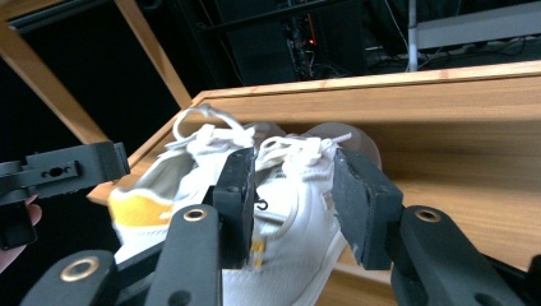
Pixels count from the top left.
Figure out whether the surface at 523,264 or the surface at 236,204 is nearer the camera.
A. the surface at 523,264
B. the surface at 236,204
B
How far does the camera sit from the surface at 530,91?
A. 22.0 centimeters
B. 13.0 centimeters
A
Guess how far the surface at 198,121 is from the lens.
A. 60.4 centimeters
B. 37.6 centimeters
B
Is the surface at 540,94 set back farther from the camera than the surface at 459,13?
A. Yes
B. No
B
